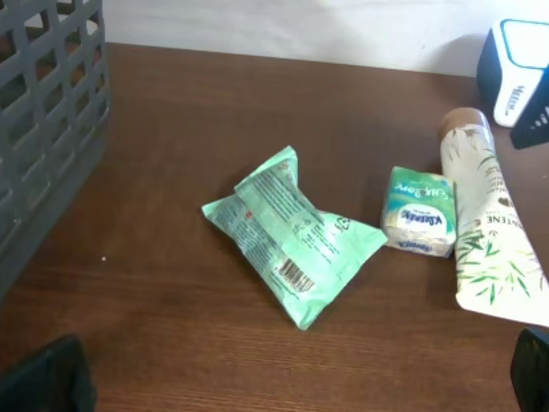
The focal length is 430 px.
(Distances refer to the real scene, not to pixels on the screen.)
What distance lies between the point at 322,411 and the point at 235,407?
47 millimetres

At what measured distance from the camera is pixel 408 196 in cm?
33.2

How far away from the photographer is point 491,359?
0.850 ft

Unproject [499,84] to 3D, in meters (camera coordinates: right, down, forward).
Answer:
(0.252, -0.136, 0.464)

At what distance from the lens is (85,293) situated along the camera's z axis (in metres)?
0.29

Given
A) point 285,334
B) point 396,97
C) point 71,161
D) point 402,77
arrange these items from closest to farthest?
point 285,334
point 71,161
point 396,97
point 402,77

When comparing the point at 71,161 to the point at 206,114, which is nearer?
the point at 71,161

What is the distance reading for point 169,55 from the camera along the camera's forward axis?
1.928 feet

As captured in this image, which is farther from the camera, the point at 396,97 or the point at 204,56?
the point at 204,56

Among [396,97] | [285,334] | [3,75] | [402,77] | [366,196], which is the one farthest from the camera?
[402,77]

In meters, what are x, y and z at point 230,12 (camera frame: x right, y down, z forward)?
(-0.057, -0.257, 0.575)

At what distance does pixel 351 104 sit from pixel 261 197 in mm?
252

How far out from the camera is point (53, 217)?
32.7 centimetres

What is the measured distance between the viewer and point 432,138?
455 millimetres

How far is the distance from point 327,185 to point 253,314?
0.497 ft

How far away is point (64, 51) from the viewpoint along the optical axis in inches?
11.43

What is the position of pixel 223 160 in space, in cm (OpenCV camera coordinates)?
(-4.6, -4.3, 40.9)

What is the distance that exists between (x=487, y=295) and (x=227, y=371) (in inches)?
6.63

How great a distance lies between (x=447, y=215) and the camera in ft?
1.03

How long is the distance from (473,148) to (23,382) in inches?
14.44

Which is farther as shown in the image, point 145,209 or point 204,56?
point 204,56

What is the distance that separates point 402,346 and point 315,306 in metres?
0.06

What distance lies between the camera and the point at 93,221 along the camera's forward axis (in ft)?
1.11
